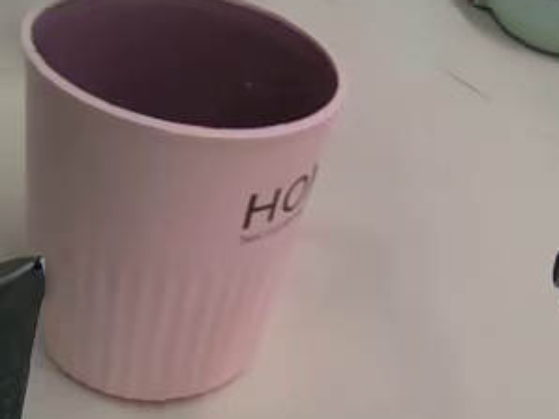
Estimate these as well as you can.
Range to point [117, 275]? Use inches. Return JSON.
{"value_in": 7.3}
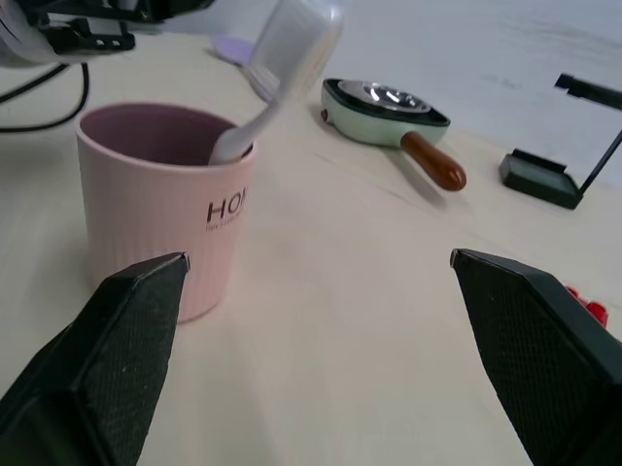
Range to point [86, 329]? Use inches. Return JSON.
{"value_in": 2.4}
